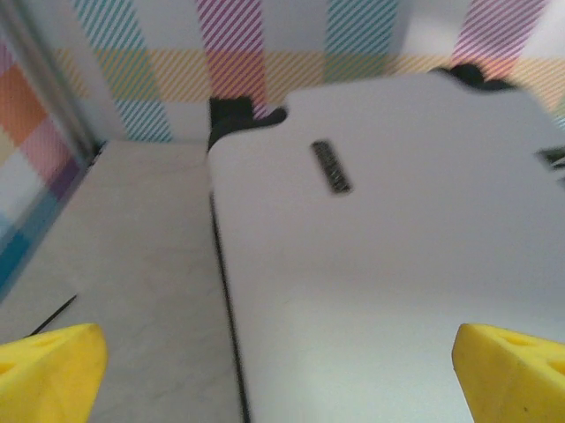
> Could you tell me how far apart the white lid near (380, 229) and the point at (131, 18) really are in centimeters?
46.9
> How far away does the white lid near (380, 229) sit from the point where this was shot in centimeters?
22.2
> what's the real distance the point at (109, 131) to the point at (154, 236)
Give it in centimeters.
26.6
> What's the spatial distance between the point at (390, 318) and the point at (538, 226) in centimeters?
11.7
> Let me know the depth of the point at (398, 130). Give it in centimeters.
28.1
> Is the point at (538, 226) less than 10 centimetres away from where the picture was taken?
No
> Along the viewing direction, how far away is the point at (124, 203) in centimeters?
53.5
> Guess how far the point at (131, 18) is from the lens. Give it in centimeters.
48.0
